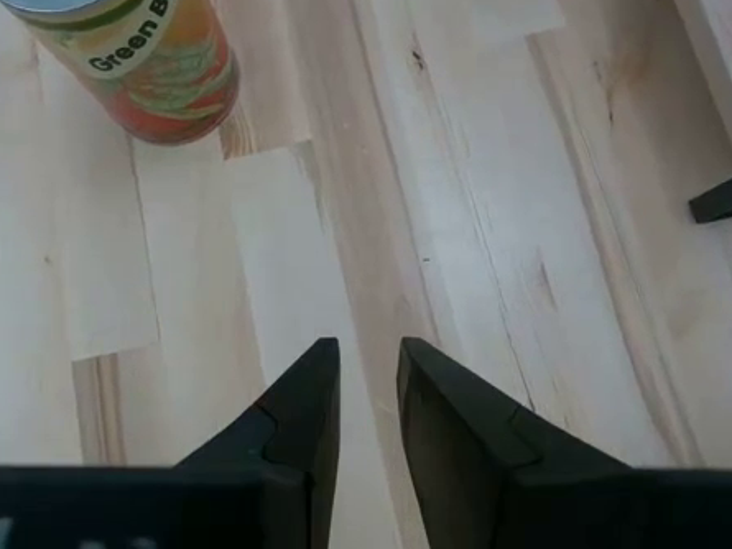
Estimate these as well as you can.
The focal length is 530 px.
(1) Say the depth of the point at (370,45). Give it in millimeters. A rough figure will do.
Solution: 262mm.
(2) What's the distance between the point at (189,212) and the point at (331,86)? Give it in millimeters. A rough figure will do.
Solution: 91mm.
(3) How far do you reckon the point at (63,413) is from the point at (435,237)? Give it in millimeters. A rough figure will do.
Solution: 185mm.
